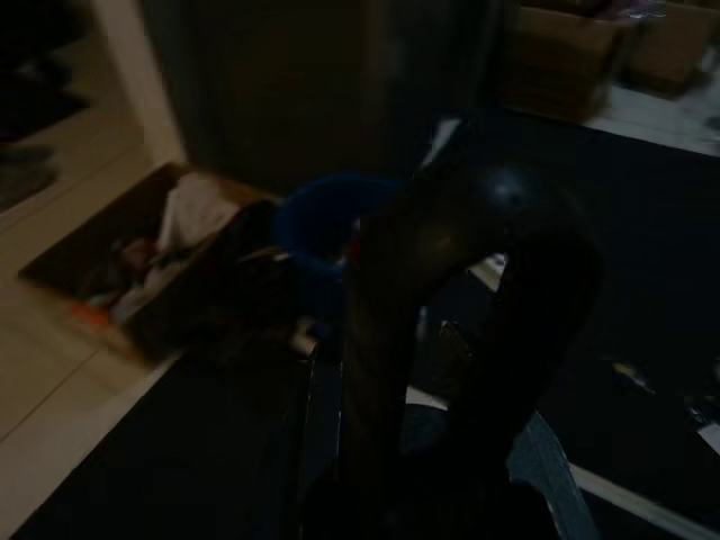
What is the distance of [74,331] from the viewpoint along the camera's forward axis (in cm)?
88.7

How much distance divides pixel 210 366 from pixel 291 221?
1.002 ft

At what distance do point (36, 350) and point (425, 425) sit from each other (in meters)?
1.03

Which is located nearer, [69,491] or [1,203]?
[69,491]

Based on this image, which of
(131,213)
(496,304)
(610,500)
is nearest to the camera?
(496,304)

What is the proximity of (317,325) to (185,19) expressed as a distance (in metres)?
0.68

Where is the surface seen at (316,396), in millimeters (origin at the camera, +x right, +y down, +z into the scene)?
(-8, 21, 74)

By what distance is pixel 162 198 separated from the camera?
1.02m

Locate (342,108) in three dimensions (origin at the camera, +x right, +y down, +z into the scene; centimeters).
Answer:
(-4.3, -31.3, 90.1)

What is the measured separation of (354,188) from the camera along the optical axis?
0.84m

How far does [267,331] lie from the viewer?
861 mm

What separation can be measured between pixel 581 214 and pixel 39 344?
3.502 ft

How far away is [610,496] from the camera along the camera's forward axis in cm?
67.6

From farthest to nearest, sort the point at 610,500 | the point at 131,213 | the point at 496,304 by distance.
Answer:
the point at 131,213 > the point at 610,500 > the point at 496,304

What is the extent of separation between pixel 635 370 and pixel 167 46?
1098 mm

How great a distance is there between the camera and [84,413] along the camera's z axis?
0.79m

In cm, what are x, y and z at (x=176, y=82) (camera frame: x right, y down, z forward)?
(-40.4, -39.7, 98.0)

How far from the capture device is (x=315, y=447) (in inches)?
2.61

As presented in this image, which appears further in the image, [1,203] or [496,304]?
[1,203]

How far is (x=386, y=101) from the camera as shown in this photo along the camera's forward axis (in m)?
0.88

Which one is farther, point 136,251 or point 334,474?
point 136,251

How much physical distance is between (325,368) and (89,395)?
90.2 centimetres

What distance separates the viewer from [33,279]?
820mm
